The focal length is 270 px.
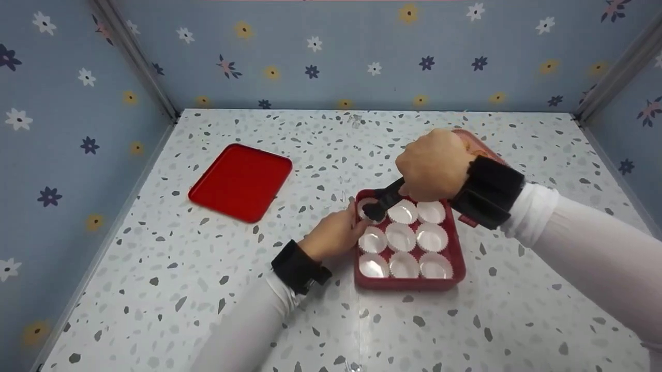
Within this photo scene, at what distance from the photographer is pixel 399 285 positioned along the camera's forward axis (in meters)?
0.486

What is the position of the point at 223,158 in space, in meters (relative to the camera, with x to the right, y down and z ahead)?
(-0.284, -0.075, 0.669)

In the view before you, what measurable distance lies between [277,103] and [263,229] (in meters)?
0.408

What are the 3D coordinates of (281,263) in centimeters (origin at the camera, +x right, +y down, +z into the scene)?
(-8.7, 11.2, 41.2)

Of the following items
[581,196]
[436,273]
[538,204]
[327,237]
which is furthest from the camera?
[581,196]

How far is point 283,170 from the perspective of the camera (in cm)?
65.8

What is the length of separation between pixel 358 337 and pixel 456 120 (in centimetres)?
60.1

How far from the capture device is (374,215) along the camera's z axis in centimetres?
50.9

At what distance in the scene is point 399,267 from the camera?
0.512 metres

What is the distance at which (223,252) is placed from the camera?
542mm

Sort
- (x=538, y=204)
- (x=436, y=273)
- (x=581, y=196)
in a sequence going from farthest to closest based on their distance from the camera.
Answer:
1. (x=581, y=196)
2. (x=436, y=273)
3. (x=538, y=204)

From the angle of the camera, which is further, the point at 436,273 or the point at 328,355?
the point at 436,273

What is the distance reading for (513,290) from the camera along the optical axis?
1.601 feet

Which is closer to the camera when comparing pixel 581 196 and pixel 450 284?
pixel 450 284

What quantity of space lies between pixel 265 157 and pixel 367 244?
13.17 inches

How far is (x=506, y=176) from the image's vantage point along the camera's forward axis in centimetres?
28.4

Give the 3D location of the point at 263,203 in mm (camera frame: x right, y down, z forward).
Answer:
(-166, 31, 604)

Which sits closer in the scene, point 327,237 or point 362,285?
point 327,237

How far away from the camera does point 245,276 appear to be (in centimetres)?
51.2

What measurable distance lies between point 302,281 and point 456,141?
0.290 metres

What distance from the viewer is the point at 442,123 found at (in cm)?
74.7

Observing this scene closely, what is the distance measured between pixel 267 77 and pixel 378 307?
63.2 centimetres

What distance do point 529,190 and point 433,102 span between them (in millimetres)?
571
